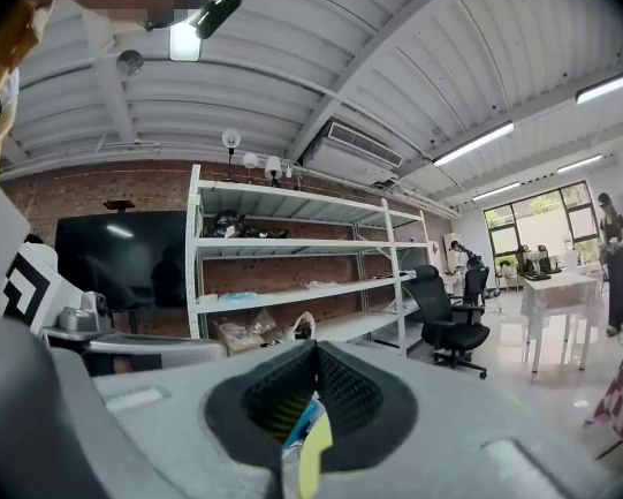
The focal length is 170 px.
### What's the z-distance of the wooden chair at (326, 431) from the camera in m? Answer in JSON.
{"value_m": null}

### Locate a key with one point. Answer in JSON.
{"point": null}

